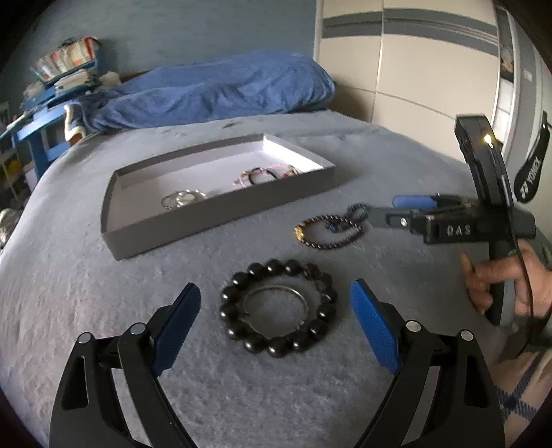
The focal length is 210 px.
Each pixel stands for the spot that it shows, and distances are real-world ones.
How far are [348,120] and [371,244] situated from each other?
855 millimetres

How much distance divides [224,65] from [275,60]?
286 millimetres

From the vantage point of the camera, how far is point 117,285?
148 mm

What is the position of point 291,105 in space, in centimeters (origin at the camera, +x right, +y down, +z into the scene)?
(7.5, -58.6, 90.2)

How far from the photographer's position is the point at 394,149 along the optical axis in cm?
52.0

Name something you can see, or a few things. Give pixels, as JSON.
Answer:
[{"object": "black bead bracelet", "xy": [278, 307]}, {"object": "grey bedcover", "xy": [86, 276]}]

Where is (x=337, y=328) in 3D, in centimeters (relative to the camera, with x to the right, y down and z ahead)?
(4.3, 7.0, 13.3)

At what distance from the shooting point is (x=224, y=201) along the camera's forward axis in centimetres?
20.4

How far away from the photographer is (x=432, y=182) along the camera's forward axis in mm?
361

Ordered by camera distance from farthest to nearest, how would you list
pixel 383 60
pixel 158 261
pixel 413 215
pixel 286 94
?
pixel 383 60 > pixel 286 94 > pixel 158 261 > pixel 413 215

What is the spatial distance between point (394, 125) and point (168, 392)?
164.5 centimetres

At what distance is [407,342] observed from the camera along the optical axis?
61mm

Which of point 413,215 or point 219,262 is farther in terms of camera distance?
point 219,262

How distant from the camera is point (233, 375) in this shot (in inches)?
4.13

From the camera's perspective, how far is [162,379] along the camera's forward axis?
0.310ft

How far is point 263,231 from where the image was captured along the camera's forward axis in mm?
216

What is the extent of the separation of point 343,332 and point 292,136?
522mm

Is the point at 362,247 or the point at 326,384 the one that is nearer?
the point at 326,384
